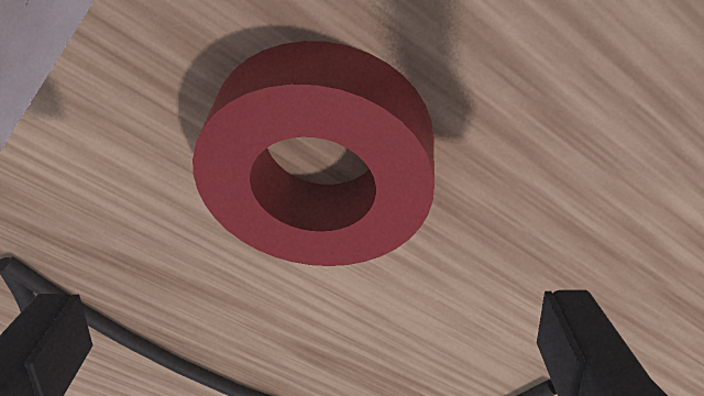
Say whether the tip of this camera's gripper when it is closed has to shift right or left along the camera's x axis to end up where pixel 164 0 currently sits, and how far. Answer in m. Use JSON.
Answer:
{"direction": "left", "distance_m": 0.036}

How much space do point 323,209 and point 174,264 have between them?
0.07m

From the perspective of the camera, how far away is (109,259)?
0.687ft

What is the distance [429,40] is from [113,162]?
0.10 m

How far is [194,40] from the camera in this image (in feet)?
0.48

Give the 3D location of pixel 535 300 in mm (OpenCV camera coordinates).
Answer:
(62, 35, 204)

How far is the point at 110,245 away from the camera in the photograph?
8.05 inches

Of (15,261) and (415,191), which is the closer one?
(415,191)

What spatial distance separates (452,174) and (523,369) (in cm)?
10.5

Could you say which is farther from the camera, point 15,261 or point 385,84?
point 15,261

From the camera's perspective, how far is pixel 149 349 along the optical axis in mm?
240

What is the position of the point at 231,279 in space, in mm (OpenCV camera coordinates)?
(-42, 29, 211)

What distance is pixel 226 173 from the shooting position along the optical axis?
150 millimetres

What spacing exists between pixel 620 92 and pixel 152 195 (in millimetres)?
135

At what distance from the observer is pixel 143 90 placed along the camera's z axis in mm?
159

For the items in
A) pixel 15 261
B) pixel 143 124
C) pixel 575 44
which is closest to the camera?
pixel 575 44

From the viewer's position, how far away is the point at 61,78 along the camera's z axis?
0.16 meters

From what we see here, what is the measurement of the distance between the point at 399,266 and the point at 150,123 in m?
0.09

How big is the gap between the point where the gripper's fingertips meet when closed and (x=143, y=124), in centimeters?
7.9

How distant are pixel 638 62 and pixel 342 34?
70 millimetres

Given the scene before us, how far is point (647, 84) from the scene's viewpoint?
0.473 feet

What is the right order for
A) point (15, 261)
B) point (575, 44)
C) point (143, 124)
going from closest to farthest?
point (575, 44)
point (143, 124)
point (15, 261)

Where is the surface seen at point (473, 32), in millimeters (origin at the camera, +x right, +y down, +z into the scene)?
(28, -38, 139)

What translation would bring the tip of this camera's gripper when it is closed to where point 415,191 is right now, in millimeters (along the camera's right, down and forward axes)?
(24, -26, 25)

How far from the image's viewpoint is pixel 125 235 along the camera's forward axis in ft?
0.66
